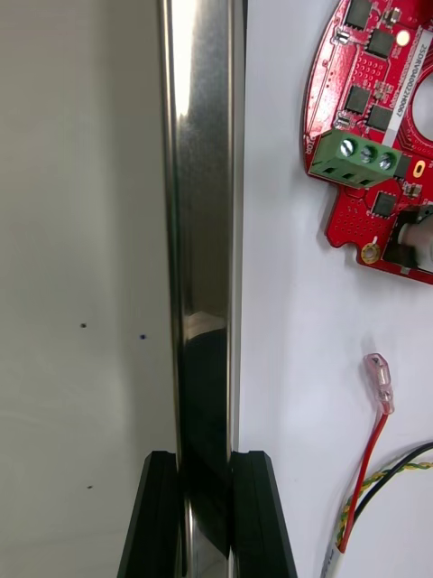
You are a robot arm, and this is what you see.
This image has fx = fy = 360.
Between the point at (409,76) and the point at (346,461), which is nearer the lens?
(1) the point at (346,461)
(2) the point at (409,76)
2
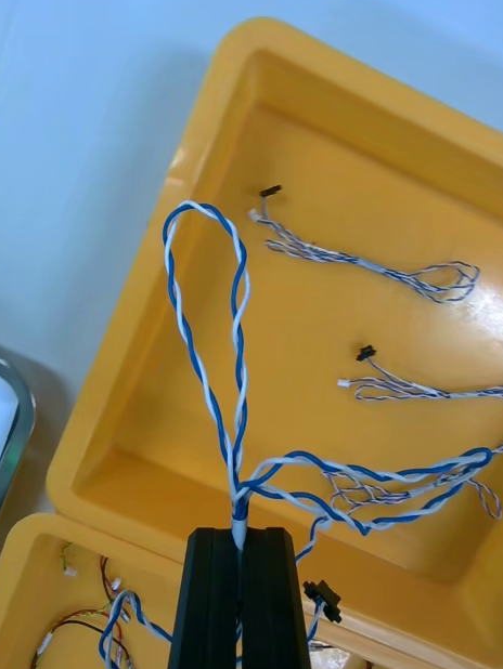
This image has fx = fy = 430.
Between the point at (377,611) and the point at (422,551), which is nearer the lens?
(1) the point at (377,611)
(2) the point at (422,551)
1
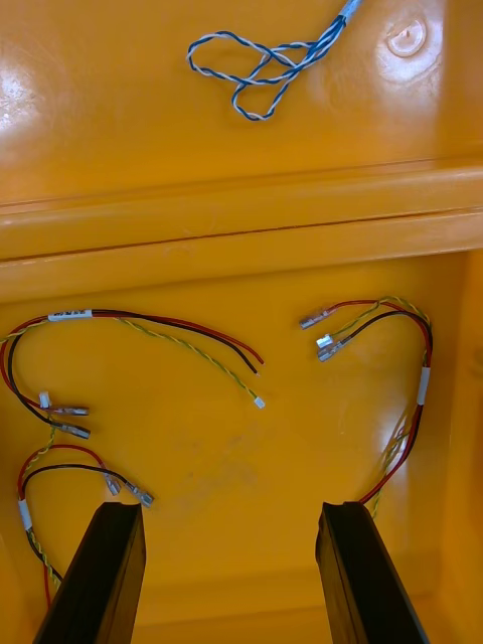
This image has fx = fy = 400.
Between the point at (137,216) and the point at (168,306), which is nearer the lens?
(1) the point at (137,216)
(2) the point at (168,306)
1
